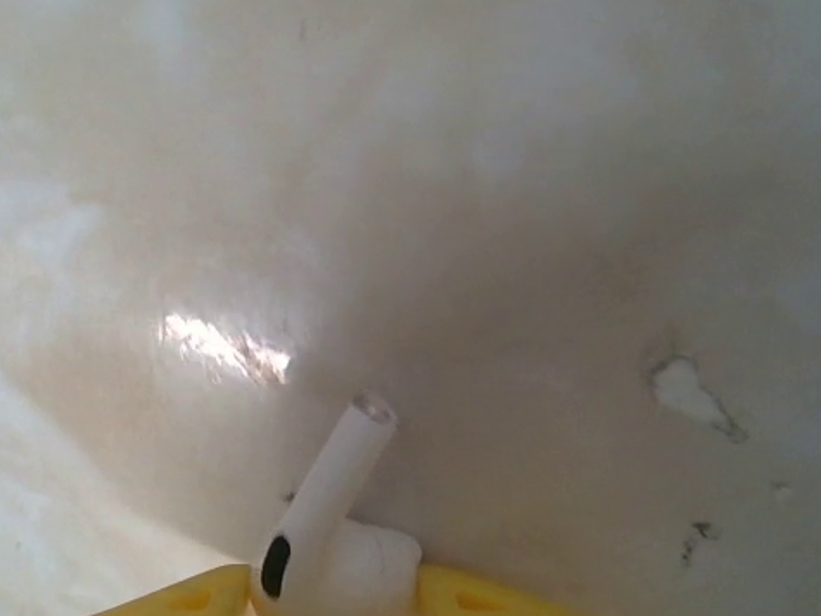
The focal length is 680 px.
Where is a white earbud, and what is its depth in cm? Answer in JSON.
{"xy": [334, 577], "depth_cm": 8.2}
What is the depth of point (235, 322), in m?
0.09
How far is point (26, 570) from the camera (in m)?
0.12
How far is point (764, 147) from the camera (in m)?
0.06
